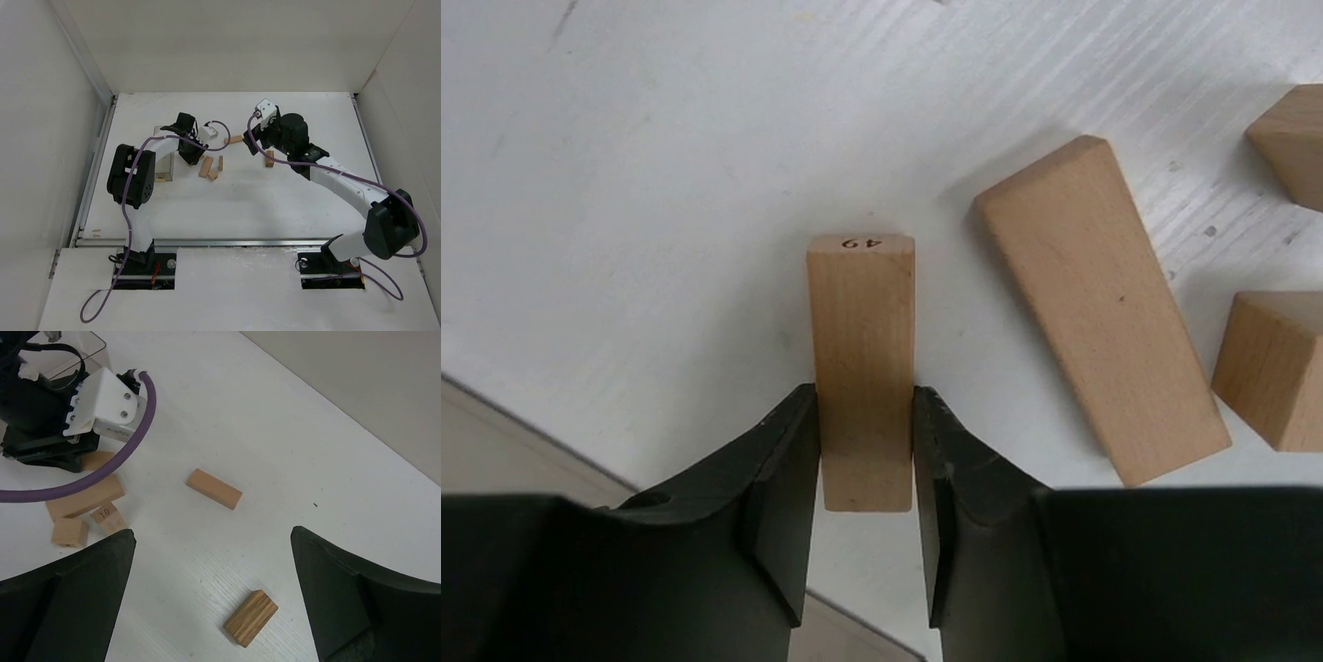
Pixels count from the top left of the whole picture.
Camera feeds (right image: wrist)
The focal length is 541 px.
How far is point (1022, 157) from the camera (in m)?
0.126
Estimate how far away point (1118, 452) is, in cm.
14.1
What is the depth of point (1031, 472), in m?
0.162
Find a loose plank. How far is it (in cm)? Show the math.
Location: (1101, 349)
Edge pixels: (1050, 347), (1168, 284)
Size in the image = sqrt((1168 - 1050)^2 + (347 - 284)^2) = 134 px
True size: about 3.0 cm
Distance = focal length * true size / size in the image = 541 * 3.0 / 134 = 12.1 cm
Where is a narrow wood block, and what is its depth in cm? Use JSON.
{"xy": [861, 318], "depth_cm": 12.6}
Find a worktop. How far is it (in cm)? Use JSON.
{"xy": [649, 165], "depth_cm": 12.9}
